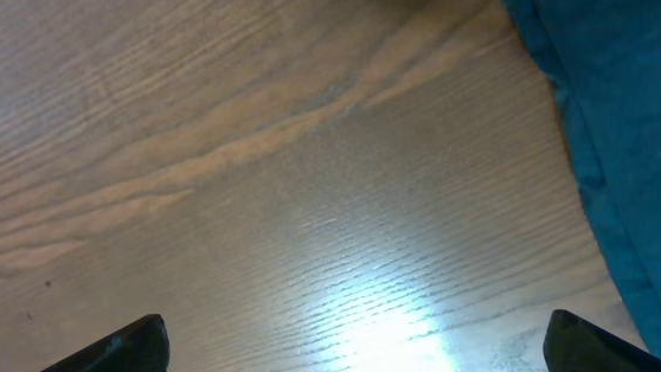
Does the end effector need a leftward or rightward shift to align with the blue cloth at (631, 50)? Tell me briefly.
Right.

fingertips to the blue cloth, forward component along the gripper's pointing direction only? [centimetres] Tell me briefly.
15.9 centimetres along the approach axis.

